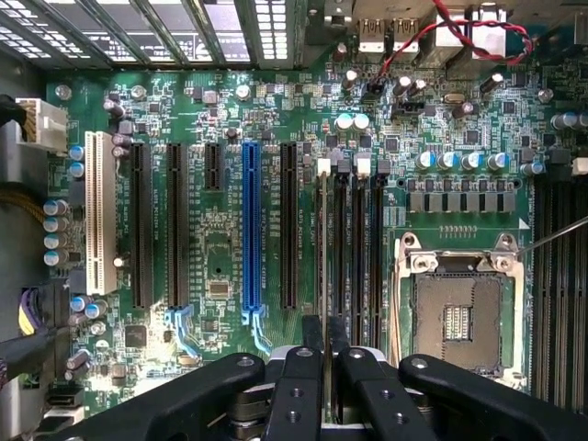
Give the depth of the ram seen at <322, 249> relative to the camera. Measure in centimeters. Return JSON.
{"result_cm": 19}
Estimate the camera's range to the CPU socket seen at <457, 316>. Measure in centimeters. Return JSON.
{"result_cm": 20}
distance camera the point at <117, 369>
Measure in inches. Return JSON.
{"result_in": 8}
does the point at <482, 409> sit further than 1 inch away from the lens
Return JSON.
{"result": true}
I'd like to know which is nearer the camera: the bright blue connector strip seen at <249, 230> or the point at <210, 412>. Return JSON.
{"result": "point at <210, 412>"}
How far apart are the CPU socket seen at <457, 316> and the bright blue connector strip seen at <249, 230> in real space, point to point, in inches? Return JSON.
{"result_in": 5}
